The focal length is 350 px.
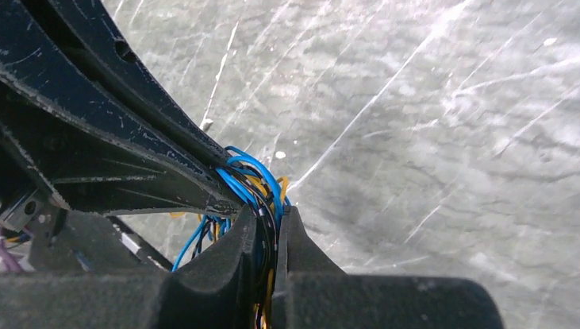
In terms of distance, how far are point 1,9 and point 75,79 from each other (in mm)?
25

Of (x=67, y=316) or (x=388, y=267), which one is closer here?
(x=67, y=316)

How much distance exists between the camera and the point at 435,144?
205 mm

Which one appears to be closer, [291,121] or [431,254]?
[431,254]

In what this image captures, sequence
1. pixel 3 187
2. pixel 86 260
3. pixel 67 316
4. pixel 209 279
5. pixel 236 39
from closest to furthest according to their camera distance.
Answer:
1. pixel 67 316
2. pixel 209 279
3. pixel 3 187
4. pixel 236 39
5. pixel 86 260

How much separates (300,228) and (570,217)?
15.0cm

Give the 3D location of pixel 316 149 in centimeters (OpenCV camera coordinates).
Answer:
(1.8, -1.1, 24.3)

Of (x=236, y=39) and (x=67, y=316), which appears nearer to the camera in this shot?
(x=67, y=316)

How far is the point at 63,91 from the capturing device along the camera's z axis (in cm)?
11.0

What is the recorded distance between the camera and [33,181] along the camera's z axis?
0.463ft

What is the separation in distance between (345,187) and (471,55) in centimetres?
10.8

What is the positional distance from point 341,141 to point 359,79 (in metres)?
0.042

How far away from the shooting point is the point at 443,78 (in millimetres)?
205

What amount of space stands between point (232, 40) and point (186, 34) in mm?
56

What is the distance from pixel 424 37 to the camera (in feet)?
0.692

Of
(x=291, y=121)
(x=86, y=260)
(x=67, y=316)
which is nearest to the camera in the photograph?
(x=67, y=316)

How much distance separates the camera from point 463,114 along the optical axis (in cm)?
19.8

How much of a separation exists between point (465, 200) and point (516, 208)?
2.5 centimetres

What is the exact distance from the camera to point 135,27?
35.1 cm

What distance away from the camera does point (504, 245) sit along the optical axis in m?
0.185

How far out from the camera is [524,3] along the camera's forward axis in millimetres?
186

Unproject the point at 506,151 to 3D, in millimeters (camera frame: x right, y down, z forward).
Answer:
(118, -7, 187)

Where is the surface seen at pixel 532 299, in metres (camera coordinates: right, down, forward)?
(0.127, 0.070, 0.178)
